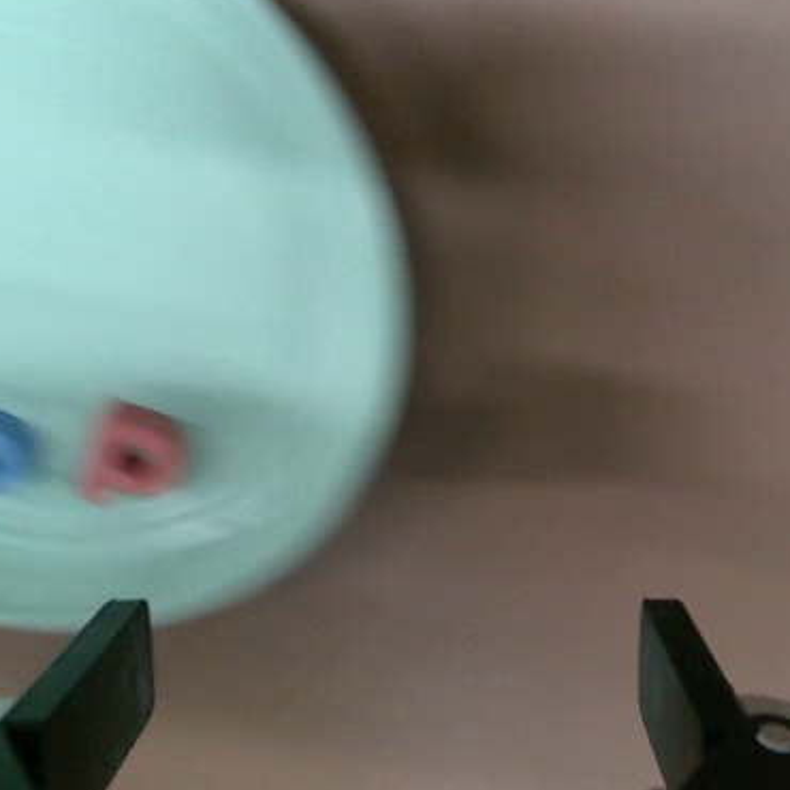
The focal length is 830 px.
- Distance of the green plate at pixel (18,146) from the gripper fingertips? Report lengths in inches. No need to be exact. Answer in JSON.
- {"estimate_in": 6}
